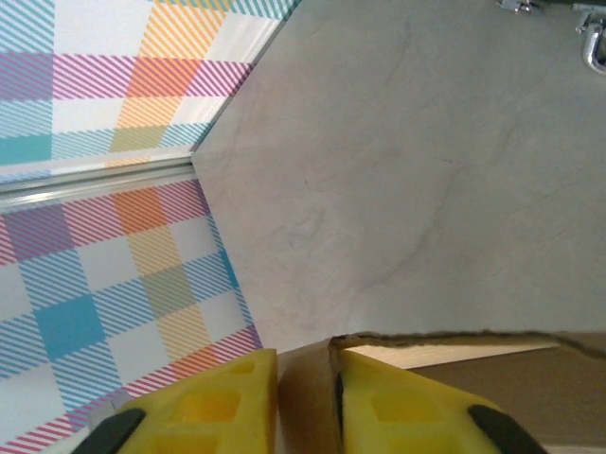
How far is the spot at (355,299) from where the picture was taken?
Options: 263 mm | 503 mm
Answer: 503 mm
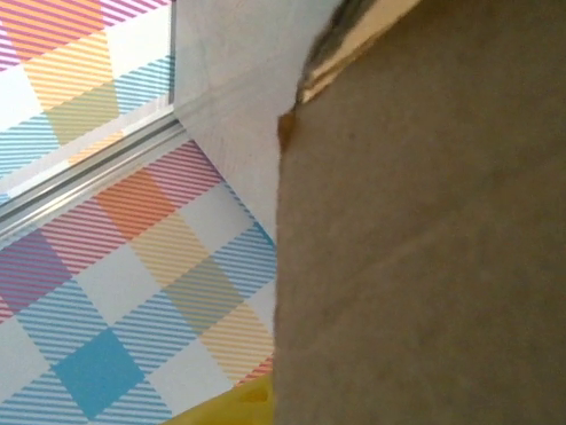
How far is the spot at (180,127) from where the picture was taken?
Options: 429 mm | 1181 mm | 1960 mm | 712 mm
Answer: 712 mm
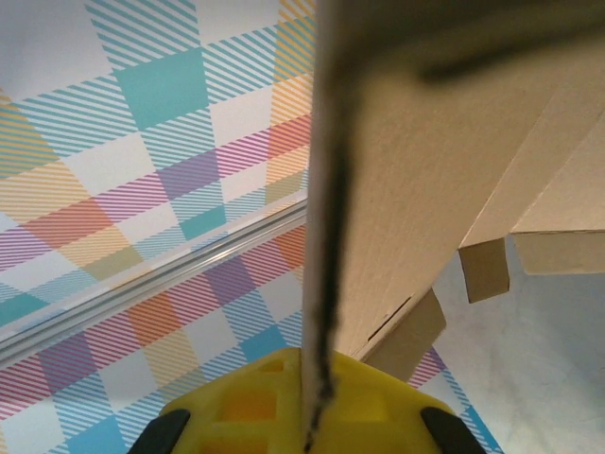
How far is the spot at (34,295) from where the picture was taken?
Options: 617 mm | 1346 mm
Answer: 617 mm
